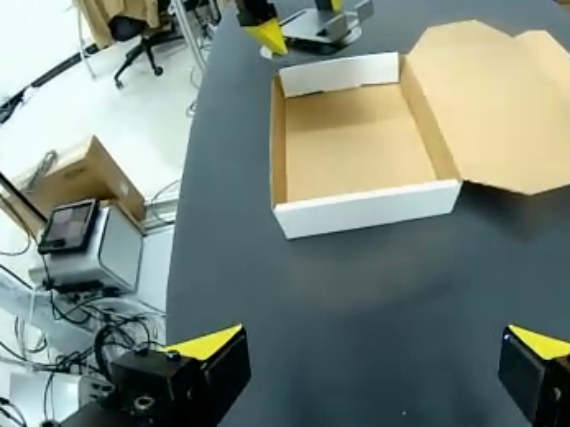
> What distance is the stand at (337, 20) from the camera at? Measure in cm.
25.8 centimetres
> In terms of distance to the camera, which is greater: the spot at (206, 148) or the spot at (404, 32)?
the spot at (404, 32)
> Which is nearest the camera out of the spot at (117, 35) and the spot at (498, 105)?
the spot at (498, 105)
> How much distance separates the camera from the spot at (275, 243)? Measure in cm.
28.9 centimetres
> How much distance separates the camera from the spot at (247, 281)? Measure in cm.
27.6 centimetres
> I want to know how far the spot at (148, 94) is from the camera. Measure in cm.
207.5 centimetres
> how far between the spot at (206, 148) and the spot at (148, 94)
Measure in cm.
201.1 centimetres
